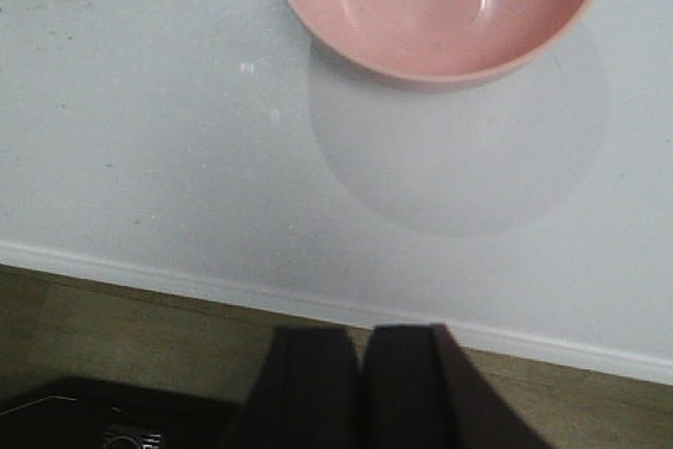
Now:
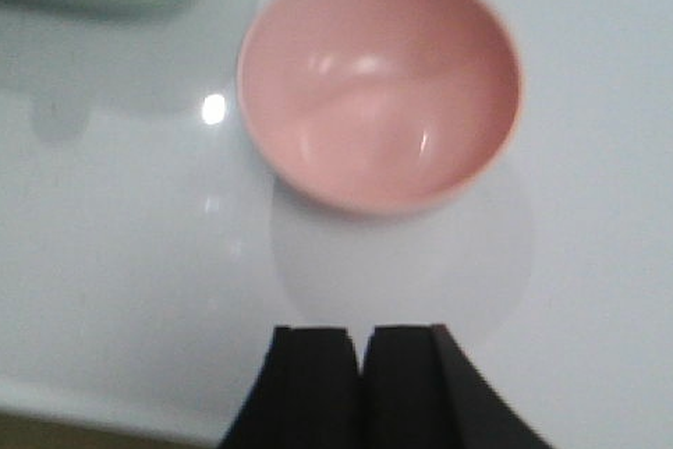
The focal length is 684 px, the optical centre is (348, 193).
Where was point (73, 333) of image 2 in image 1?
[105, 203]
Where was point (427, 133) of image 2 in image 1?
out of view
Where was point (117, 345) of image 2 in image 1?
[152, 215]
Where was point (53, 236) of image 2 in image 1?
[75, 98]
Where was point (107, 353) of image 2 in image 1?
[143, 224]
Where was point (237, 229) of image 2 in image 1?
[273, 95]
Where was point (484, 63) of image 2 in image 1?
out of view
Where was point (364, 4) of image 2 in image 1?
out of view
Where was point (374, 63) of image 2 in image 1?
out of view
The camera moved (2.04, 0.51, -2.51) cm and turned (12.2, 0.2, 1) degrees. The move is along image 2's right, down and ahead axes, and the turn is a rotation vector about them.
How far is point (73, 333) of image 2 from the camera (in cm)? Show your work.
Match in image 1: (105, 203)
Lens distortion: small
With the camera's turn undone = (105, 203) rotated by (-12.2, -0.2, -1) degrees = (97, 356)
Shift in x = 97 − 73 = 24 px
Pixels from centre = 97 − 348 = -251 px
Depth = (focal length × move right − pixels from centre × move ahead) ÷ shift = (684 × 2.04 − (-251) × (-2.51)) ÷ 24 = (1395.36 − 630.01) ÷ 24 = 765.35 ÷ 24 = 31.9 cm
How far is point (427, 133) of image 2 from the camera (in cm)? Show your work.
Match in image 1: out of view, so can't triangulate
Depth by eye ≈ 36.5 cm
